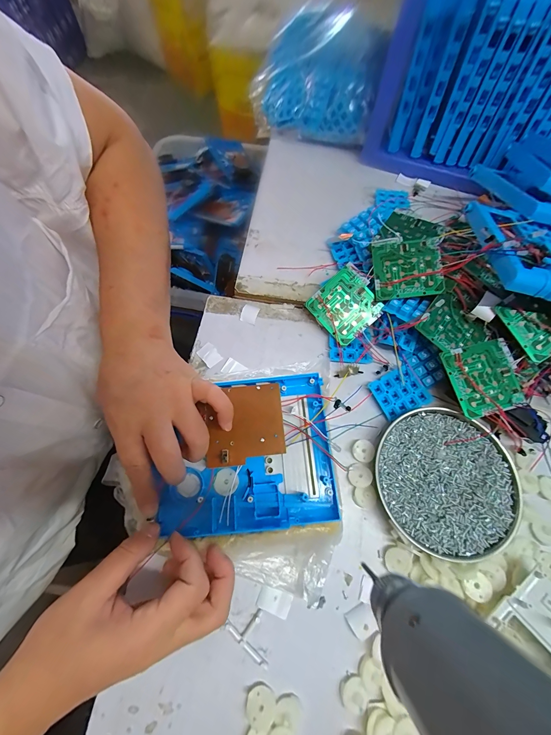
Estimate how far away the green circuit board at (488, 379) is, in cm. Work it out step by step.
Opposite edges: (473, 344), (494, 413)
Real size ≈ 7.5 cm
Size in the image = √((494 − 473)² + (413 − 344)²) = 72 px
Focal length ≈ 290 px
Depth = focal length × real size / size in the image = 290 × 7.5 / 72 = 30.2 cm
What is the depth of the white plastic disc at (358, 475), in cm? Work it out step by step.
Opposite edges: (347, 475), (372, 475)
Real size ≈ 2.6 cm
Size in the image = 372 − 347 = 25 px
Depth = focal length × real size / size in the image = 290 × 2.6 / 25 = 30.2 cm
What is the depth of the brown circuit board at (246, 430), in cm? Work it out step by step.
Opposite edges: (198, 411), (281, 399)
Real size ≈ 8.0 cm
Size in the image = √((281 − 198)² + (411 − 399)²) = 84 px
Depth = focal length × real size / size in the image = 290 × 8.0 / 84 = 27.6 cm
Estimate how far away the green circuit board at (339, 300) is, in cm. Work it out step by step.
Opposite edges: (318, 322), (368, 279)
Real size ≈ 8.0 cm
Size in the image = √((368 − 318)² + (322 − 279)²) = 66 px
Depth = focal length × real size / size in the image = 290 × 8.0 / 66 = 35.2 cm
